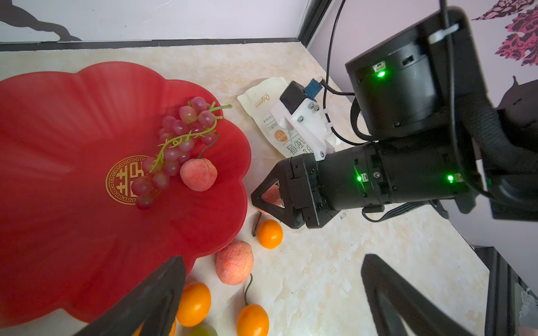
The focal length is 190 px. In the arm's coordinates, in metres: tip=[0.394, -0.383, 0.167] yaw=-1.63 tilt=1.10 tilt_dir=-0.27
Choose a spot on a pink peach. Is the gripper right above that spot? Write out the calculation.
Pink peach: pixel (198, 174)
Spot straight below the gripper: (222, 283)
Gap right in the picture ≈ -0.045 m
Gap up in the picture ≈ 0.098 m
Picture right, in the arm's axes = (cos(yaw), sin(yaw)) = (cos(-1.63), sin(-1.63)) = (-0.059, -0.998)
Picture up, in the arm's axes = (-sin(yaw), cos(yaw)) = (0.998, -0.059)
Move = gap right * picture right + gap up * picture up = -0.045 * (-0.059, -0.998) + 0.098 * (0.998, -0.059) = (0.100, 0.039) m
Target = tip + move = (0.394, -0.383) + (0.100, 0.039) = (0.494, -0.344) m
Length of the move = sqrt(0.100^2 + 0.039^2) = 0.107 m
Lined up (within 0.02 m)? 0.107 >= 0.02, so no
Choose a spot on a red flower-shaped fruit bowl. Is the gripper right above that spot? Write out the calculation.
Red flower-shaped fruit bowl: pixel (73, 145)
Spot straight below the gripper: (222, 283)
Gap right in the picture ≈ -0.181 m
Gap up in the picture ≈ 0.122 m
Picture right, in the arm's axes = (cos(yaw), sin(yaw)) = (cos(-1.63), sin(-1.63)) = (-0.059, -0.998)
Picture up, in the arm's axes = (-sin(yaw), cos(yaw)) = (0.998, -0.059)
Move = gap right * picture right + gap up * picture up = -0.181 * (-0.059, -0.998) + 0.122 * (0.998, -0.059) = (0.132, 0.173) m
Target = tip + move = (0.394, -0.383) + (0.132, 0.173) = (0.526, -0.210) m
Length of the move = sqrt(0.132^2 + 0.173^2) = 0.218 m
Lined up (within 0.02 m)? 0.218 >= 0.02, so no
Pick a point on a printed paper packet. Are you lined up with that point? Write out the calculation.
Printed paper packet: pixel (262, 101)
Spot straight below the gripper: (222, 283)
Gap right in the picture ≈ 0.034 m
Gap up in the picture ≈ 0.264 m
Picture right, in the arm's axes = (cos(yaw), sin(yaw)) = (cos(-1.63), sin(-1.63)) = (-0.059, -0.998)
Picture up, in the arm's axes = (-sin(yaw), cos(yaw)) = (0.998, -0.059)
Move = gap right * picture right + gap up * picture up = 0.034 * (-0.059, -0.998) + 0.264 * (0.998, -0.059) = (0.261, -0.050) m
Target = tip + move = (0.394, -0.383) + (0.261, -0.050) = (0.655, -0.433) m
Length of the move = sqrt(0.261^2 + (-0.050)^2) = 0.266 m
Lined up (within 0.02 m)? 0.266 >= 0.02, so no
